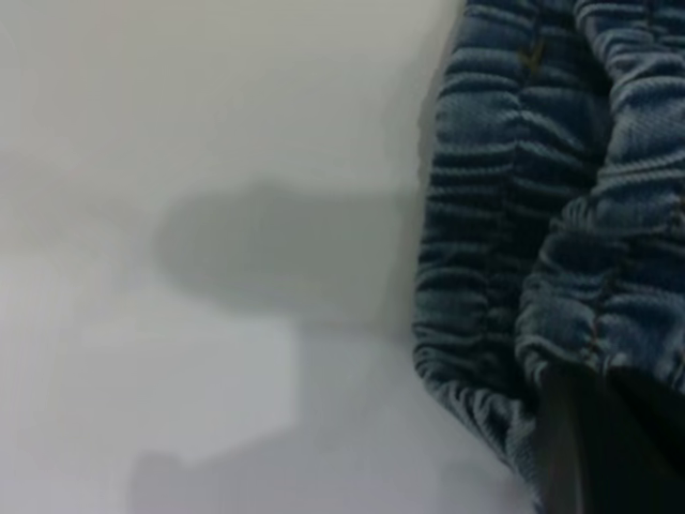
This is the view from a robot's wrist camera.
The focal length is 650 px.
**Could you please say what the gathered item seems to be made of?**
Denim, it seems.

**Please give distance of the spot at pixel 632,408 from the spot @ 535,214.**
It comes to 6.3 centimeters.

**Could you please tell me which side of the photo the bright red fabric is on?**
The fabric is blue, on the right.

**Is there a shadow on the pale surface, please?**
Yes, there is a shadow on the pale surface.

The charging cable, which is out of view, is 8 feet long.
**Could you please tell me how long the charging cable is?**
The charging cable is 8 feet long.

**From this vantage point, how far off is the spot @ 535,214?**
Depth: 15.9 centimeters.

